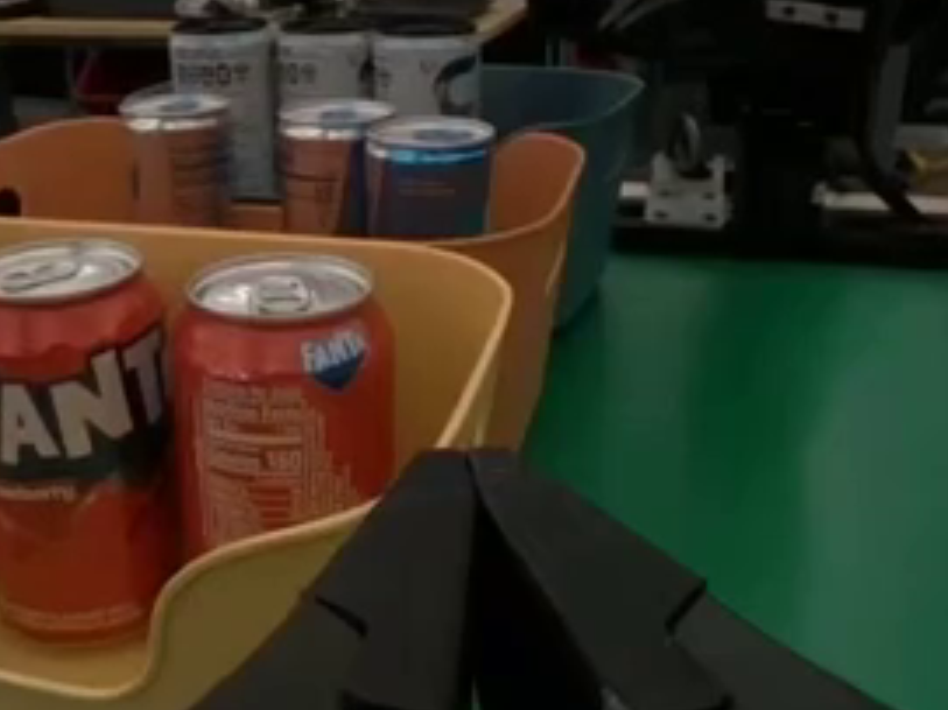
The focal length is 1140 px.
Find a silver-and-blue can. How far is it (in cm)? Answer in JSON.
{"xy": [425, 152], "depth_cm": 44.8}
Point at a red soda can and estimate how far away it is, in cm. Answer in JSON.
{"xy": [57, 327], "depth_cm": 32.9}
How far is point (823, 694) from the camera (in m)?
0.06
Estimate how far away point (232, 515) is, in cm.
32.4
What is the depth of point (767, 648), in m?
0.07
